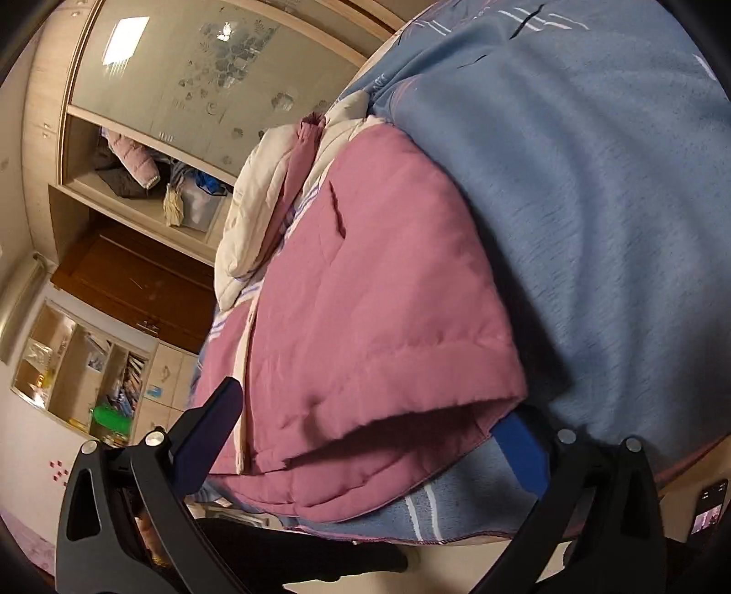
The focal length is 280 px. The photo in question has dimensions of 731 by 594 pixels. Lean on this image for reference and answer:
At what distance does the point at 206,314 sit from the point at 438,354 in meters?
2.493

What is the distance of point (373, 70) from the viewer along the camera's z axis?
0.539 meters

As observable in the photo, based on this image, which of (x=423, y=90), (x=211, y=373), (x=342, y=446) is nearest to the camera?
(x=342, y=446)

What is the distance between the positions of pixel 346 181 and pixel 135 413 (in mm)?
1869

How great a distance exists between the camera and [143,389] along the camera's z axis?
1338 mm

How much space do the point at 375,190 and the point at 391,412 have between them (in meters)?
0.117

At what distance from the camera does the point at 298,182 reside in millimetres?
356

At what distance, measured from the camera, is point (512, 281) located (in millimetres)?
85

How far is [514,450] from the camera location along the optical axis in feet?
0.229

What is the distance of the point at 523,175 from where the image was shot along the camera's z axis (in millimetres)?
86

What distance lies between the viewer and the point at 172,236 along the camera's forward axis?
4.627ft

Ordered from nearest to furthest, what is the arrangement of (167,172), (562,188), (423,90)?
(562,188)
(423,90)
(167,172)

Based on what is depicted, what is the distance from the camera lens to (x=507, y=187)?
91 millimetres

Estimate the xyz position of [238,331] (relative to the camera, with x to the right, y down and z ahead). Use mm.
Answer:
(-168, 45, 357)

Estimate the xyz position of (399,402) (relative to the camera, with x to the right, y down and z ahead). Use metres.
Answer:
(0.012, 0.033, 0.086)

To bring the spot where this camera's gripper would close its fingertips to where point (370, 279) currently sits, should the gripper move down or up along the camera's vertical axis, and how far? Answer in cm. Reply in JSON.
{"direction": "up", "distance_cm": 4.5}

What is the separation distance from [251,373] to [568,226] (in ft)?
0.852

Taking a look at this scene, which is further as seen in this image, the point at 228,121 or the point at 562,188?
the point at 228,121

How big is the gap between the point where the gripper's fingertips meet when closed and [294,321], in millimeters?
81

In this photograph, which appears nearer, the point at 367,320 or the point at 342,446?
the point at 367,320

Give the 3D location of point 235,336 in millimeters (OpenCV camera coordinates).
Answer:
(-172, 52, 356)

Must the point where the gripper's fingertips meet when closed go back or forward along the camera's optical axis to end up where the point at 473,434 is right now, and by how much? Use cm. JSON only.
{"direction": "back", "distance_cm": 3.0}

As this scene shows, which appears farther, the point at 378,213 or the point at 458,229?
the point at 378,213

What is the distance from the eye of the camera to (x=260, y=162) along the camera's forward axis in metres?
0.361

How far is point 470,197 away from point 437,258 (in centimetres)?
3.5

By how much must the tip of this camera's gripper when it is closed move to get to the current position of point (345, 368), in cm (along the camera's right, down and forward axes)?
(-0.8, -0.8, -1.7)
